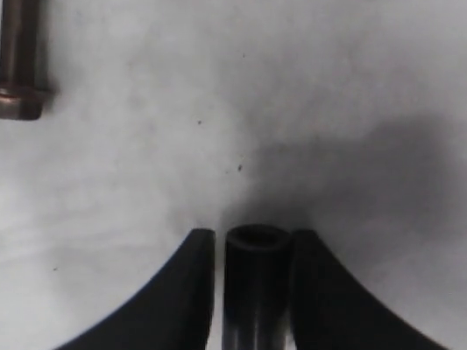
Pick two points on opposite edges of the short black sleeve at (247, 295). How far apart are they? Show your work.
Real span ≈ 1.6 cm
Edges: (223, 294), (289, 299)
Apparent span = √((289 - 223)² + (299 - 294)²) = 66 px
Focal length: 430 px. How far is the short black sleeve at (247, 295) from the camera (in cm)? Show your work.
Depth = focal length · real span / apparent span = 430 · 1.6 / 66 = 10.4 cm
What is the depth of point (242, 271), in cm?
10.3
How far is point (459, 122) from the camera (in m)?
0.100
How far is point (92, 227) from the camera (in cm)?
13.5
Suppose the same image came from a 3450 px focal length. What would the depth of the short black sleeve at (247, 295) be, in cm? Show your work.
Depth = focal length · real span / apparent span = 3450 · 1.6 / 66 = 83.6 cm
